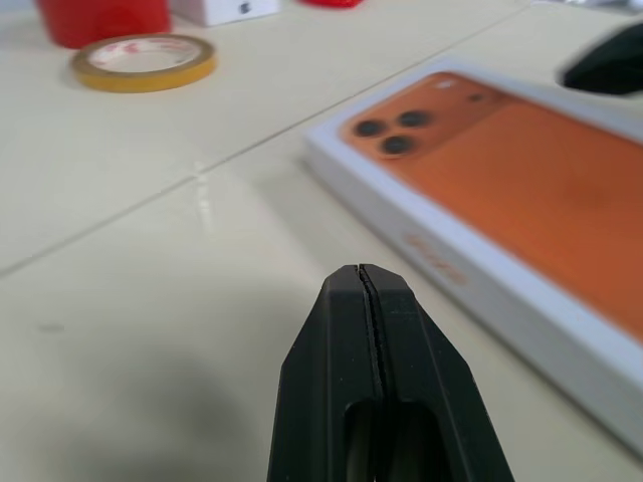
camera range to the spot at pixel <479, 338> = 13.2 cm
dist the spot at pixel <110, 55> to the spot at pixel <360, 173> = 27.3 cm
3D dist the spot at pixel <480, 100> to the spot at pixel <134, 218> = 17.4 cm
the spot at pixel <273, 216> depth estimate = 18.2 cm
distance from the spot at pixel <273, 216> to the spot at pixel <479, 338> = 10.1 cm
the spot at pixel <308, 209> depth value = 18.6 cm
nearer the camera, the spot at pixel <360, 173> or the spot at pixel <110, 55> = The spot at pixel <360, 173>
